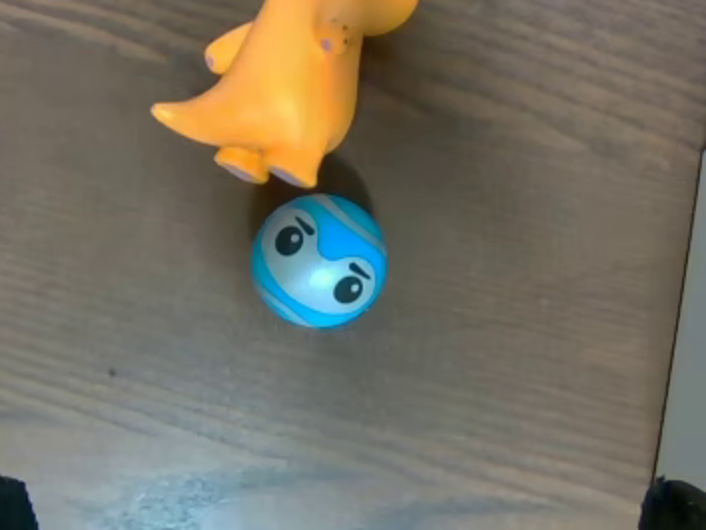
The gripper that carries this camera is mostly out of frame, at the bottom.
For the fingers to point right at the orange dinosaur toy at 274,114, the wrist-cam view says move up.
The camera depth at the orange dinosaur toy at 274,114 is 26.6 centimetres.
The along-axis distance from the fingertips to the blue face ball at 318,244 works out to 16.9 centimetres.
For alignment with the orange dinosaur toy at 274,114, the direction of travel is left.
